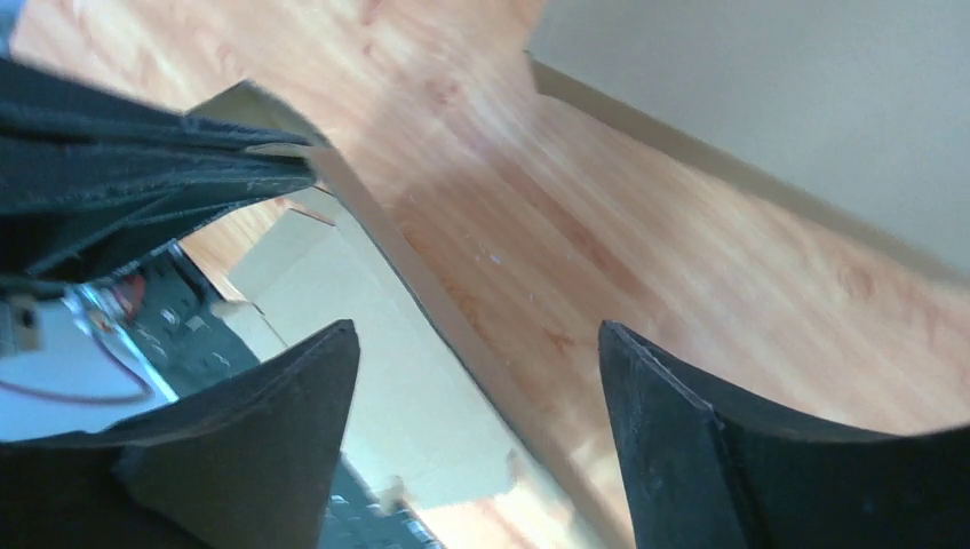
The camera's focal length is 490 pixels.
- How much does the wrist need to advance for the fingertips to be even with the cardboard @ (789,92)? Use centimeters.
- 13.3 centimeters
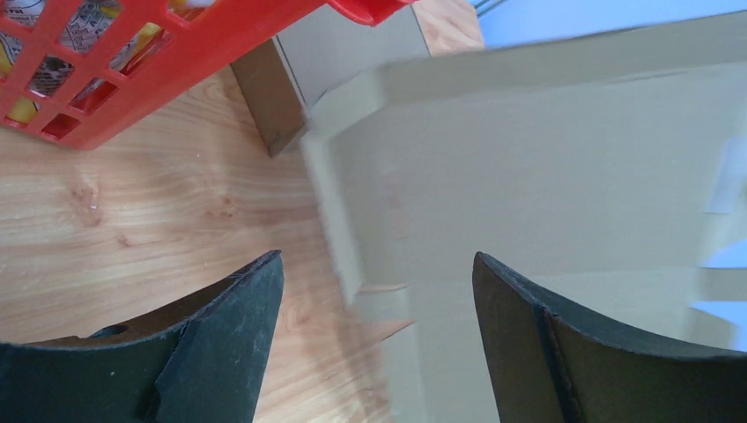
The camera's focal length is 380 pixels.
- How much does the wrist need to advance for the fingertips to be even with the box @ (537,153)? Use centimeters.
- 9.3 centimeters
